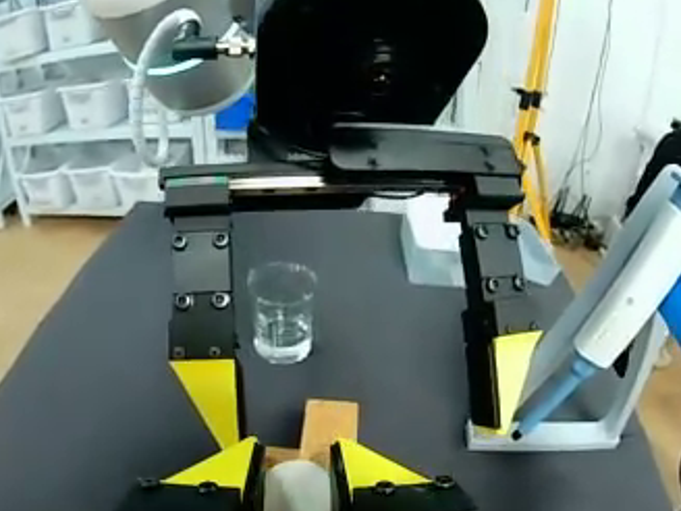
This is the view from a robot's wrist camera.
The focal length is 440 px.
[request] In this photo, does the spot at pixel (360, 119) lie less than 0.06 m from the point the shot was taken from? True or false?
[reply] False
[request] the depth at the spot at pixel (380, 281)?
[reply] 0.555 m
